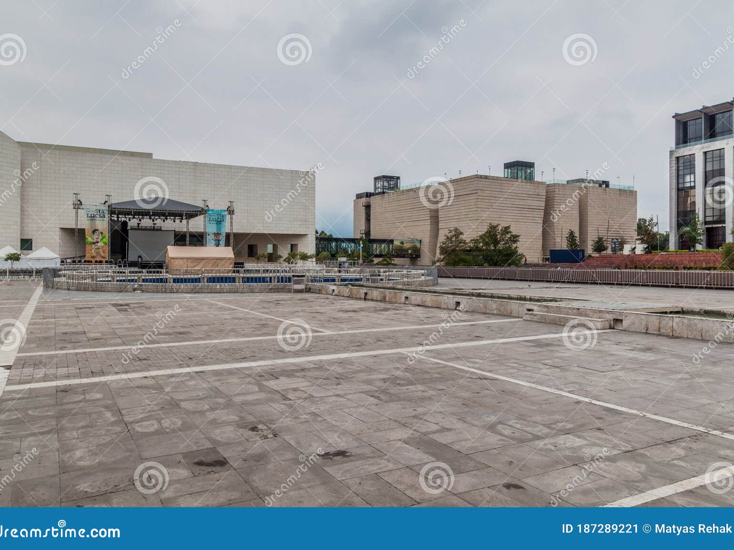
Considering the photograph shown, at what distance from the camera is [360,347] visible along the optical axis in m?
10.2

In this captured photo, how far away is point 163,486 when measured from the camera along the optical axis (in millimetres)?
3830

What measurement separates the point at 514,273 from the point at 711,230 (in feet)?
154

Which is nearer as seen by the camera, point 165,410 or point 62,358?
point 165,410

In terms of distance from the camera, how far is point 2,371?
7869 mm

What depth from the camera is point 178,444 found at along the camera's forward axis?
4749mm

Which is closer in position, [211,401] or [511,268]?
[211,401]

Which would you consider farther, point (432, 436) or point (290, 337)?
point (290, 337)

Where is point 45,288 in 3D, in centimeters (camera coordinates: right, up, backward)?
(-1908, -79, -2983)

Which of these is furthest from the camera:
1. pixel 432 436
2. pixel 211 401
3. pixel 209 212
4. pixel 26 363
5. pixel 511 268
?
pixel 209 212

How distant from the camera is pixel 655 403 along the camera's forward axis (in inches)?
245

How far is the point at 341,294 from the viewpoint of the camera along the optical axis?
2439cm

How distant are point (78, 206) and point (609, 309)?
1989 inches

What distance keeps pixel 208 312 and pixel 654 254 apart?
46.8m

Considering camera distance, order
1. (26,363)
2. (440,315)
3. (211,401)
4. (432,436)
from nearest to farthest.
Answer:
(432,436)
(211,401)
(26,363)
(440,315)

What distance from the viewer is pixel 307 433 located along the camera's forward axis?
5.09 metres

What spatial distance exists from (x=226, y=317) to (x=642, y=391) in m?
11.7

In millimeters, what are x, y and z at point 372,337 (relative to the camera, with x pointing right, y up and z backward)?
(129, -1430, -11461)

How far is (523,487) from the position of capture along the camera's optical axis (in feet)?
12.6

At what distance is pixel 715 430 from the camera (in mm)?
5196

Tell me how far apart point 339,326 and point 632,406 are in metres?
8.27

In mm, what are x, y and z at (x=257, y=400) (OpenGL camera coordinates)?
(-1386, -1579, -6348)

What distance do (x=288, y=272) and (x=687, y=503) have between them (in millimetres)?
28755
